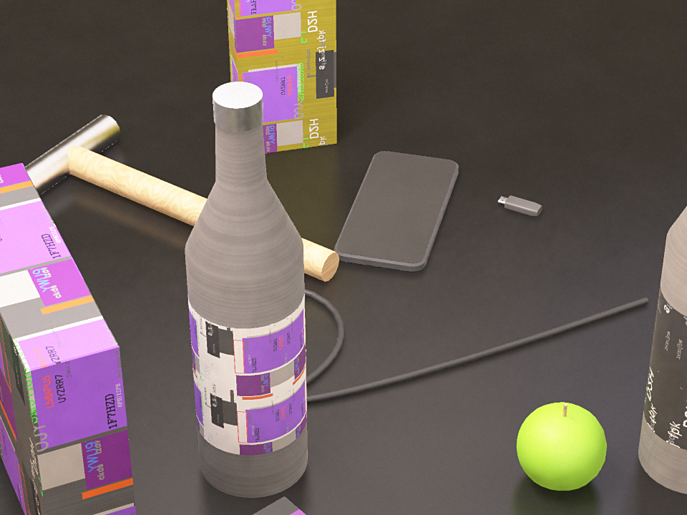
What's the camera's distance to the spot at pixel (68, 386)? 1.07 meters.
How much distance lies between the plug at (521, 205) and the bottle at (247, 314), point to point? 0.42 meters.
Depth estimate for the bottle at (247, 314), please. 1.14 meters.
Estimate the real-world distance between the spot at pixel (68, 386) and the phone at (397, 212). 0.48 meters.
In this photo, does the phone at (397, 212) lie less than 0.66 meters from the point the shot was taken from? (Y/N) N.
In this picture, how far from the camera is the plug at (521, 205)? 1.50 meters.
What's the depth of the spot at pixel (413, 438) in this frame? 1.29 meters.
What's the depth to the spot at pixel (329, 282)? 1.43 meters.
